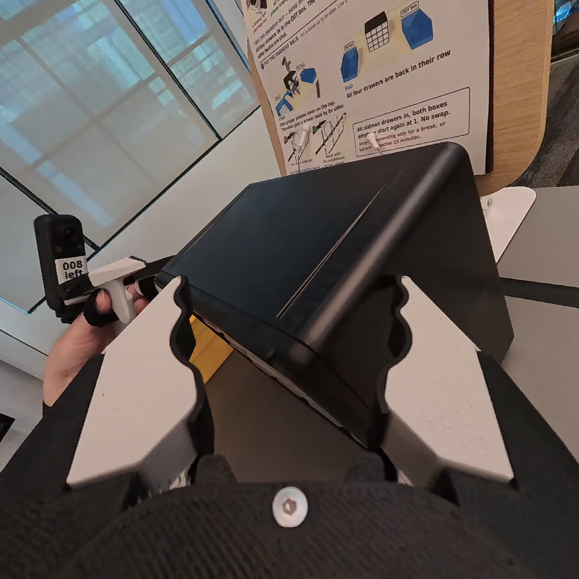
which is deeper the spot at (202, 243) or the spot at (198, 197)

the spot at (198, 197)

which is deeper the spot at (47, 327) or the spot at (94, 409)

the spot at (47, 327)

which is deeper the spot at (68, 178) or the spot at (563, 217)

the spot at (68, 178)

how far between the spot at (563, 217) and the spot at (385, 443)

41.9 centimetres

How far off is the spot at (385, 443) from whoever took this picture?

7.1 centimetres

